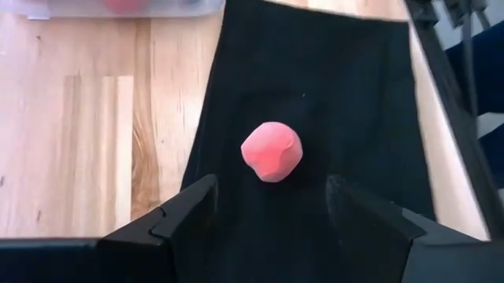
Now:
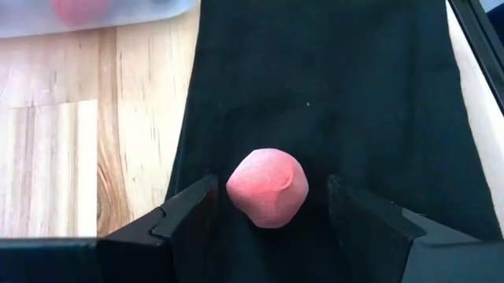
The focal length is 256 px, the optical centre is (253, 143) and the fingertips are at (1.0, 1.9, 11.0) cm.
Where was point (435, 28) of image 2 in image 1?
[399, 47]
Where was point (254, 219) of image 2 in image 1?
[260, 173]
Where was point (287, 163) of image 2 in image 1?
[289, 133]
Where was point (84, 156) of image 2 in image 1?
[122, 120]
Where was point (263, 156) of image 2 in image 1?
[270, 126]
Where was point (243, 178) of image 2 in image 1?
[254, 142]
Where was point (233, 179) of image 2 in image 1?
[246, 143]
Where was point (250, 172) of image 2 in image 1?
[261, 139]
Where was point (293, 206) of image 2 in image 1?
[292, 162]
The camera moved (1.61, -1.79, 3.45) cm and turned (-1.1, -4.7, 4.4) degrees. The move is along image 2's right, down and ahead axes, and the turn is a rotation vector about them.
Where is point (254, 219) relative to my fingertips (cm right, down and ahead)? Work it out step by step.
In image 1: (260, 173)
Lens distortion: small
With the camera's turn undone = (260, 173) rotated by (1.1, 4.7, -4.4) degrees = (283, 167)
Shift in y = 167 − 219 = -52 px
Pixels from centre = 167 − 143 = 24 px
Depth = (focal length × move down − pixels from centre × move ahead) ÷ shift = (256 × (-1.79) − 24 × 3.45) ÷ (-52) = (-458.24 − 82.8) ÷ (-52) = -541.04 ÷ (-52) = 10.4 cm
Right of the camera = (x − centre x) × depth ÷ focal length = (254 − 253) × 10.4 ÷ 256 = 0.0 cm
Down from the camera = (y − centre y) × depth ÷ focal length = (219 − 143) × 10.4 ÷ 256 = 3.1 cm
From the fingertips = (right, down, depth) − fingertips = (0.0, 3.1, 10.4) − (1.0, 1.9, 11.0) = (-1.0, 1.2, -0.6) cm
Between the fingers? yes
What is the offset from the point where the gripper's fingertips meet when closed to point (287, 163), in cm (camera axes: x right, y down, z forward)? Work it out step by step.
In image 1: (289, 133)
Lens distortion: small
With the camera's turn undone = (289, 133) rotated by (1.1, 4.7, -4.4) degrees = (310, 124)
Shift in y = 124 − 163 = -39 px
Pixels from centre = 124 − 143 = -19 px
Depth = (focal length × move down − pixels from centre × move ahead) ÷ shift = (256 × (-1.79) − (-19) × 3.45) ÷ (-39) = (-458.24 − (-65.55)) ÷ (-39) = -392.69 ÷ (-39) = 10.1 cm
Right of the camera = (x − centre x) × depth ÷ focal length = (287 − 253) × 10.1 ÷ 256 = 1.3 cm
Down from the camera = (y − centre y) × depth ÷ focal length = (163 − 143) × 10.1 ÷ 256 = 0.8 cm
From the fingertips = (right, down, depth) − fingertips = (1.3, 0.8, 10.1) − (1.0, 1.9, 11.0) = (0.3, -1.1, -0.9) cm
Between the fingers? maybe
